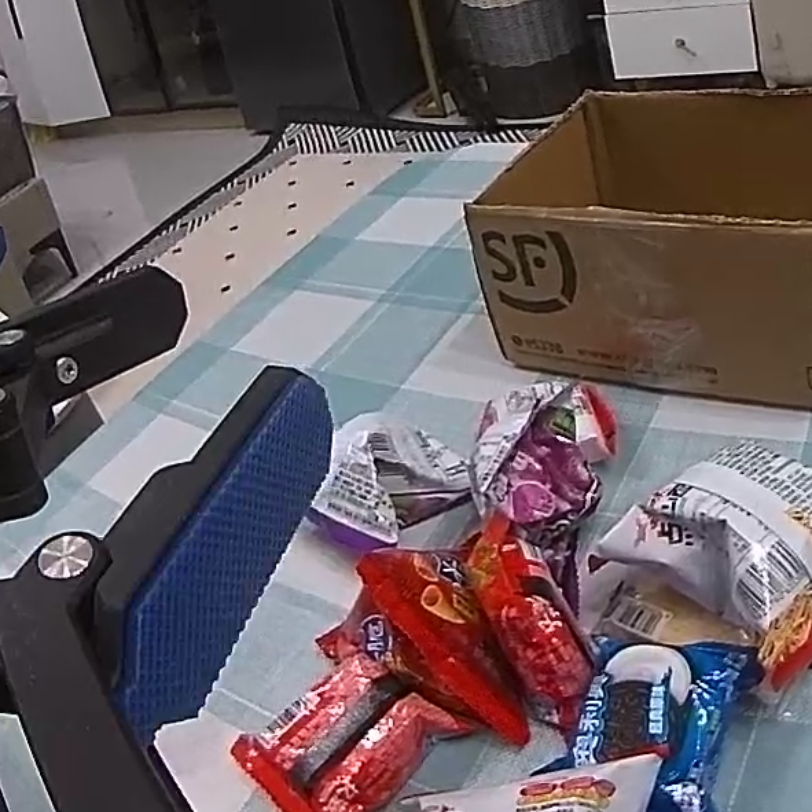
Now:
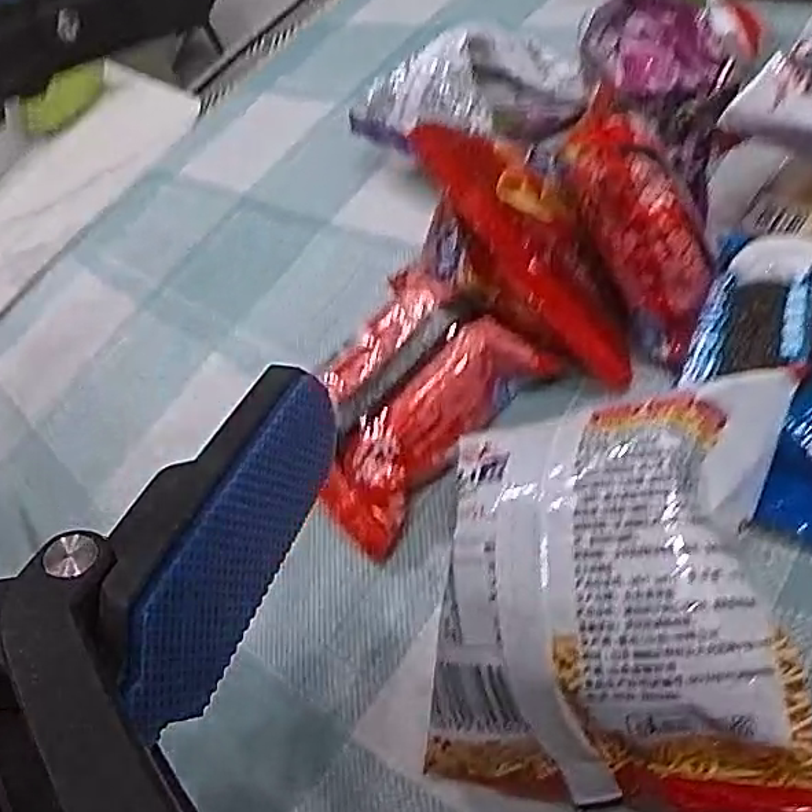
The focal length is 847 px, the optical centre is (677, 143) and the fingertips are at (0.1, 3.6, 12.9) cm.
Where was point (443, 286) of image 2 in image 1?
[373, 662]
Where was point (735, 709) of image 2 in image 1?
out of view
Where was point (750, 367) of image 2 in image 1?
[628, 749]
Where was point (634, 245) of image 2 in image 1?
[533, 656]
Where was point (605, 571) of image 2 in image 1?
out of view
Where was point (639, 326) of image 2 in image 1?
[534, 701]
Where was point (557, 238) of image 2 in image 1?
[467, 638]
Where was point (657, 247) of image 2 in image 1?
[550, 657]
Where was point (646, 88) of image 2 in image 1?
[532, 517]
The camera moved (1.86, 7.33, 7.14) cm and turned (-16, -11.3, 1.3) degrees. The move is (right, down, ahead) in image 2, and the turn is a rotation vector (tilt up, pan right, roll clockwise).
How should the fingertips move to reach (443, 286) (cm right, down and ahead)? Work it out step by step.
In image 1: (373, 662)
Lens distortion: too large to triangulate
Depth by eye ≈ 24.3 cm
Right of the camera ≈ -7.0 cm
Down from the camera ≈ 4.3 cm
Offset = (right, down, depth) - fingertips = (-7.0, 4.3, 24.3) - (0.1, 3.6, 12.9) = (-7.1, 0.7, 11.4) cm
Is that point where the fingertips would close? no
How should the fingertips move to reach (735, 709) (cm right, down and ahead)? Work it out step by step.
In image 1: out of view, so can't triangulate
Depth by eye ≈ 12.5 cm
Right of the camera ≈ 1.0 cm
Down from the camera ≈ 10.0 cm
Offset = (right, down, depth) - fingertips = (1.0, 10.0, 12.5) - (0.1, 3.6, 12.9) = (0.9, 6.4, -0.4) cm
Is that point where the fingertips would close? no
